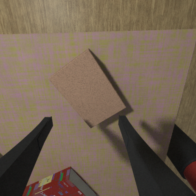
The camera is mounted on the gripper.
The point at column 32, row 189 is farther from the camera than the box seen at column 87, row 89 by 13 cm.
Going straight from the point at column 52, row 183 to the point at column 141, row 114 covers 28 cm.
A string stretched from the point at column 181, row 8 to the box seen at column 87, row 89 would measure 114 cm.
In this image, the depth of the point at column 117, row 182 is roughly 36 cm.
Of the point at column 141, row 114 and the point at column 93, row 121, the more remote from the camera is the point at column 141, row 114.
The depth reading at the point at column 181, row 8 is 92 cm.
